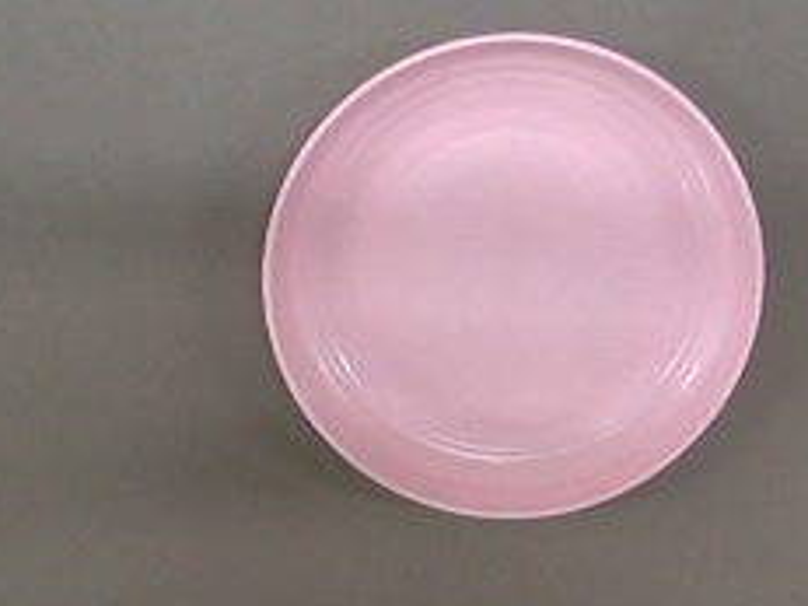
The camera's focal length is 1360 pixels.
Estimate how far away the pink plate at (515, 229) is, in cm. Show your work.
Physical size ~ 19.8 cm
Opposite edges: (264, 276), (760, 276)
Apparent size = 760 - 264 = 496 px
Depth = focal length * physical size / apparent size = 1360 * 19.8 / 496 = 54.3 cm
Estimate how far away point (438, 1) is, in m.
0.52
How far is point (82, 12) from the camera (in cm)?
52.2
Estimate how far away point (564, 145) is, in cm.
53.9
